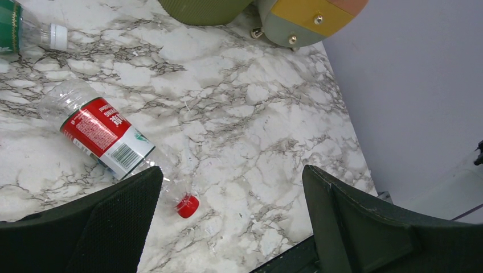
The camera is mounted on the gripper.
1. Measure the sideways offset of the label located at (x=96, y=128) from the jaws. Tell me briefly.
For the label located at (x=96, y=128): 0.162 m to the left.
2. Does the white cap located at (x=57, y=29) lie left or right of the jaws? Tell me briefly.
Looks like left.
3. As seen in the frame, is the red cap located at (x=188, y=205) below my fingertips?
Yes.
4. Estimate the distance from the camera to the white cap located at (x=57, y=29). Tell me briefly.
0.305 m or so.
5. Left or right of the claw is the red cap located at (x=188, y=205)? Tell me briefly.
Left, no doubt.
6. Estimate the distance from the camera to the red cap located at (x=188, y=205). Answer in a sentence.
It's 0.340 m away.
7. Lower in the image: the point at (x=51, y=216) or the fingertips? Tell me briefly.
The point at (x=51, y=216) is lower in the image.
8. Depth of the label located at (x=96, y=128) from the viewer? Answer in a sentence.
I'd say 0.283 m.
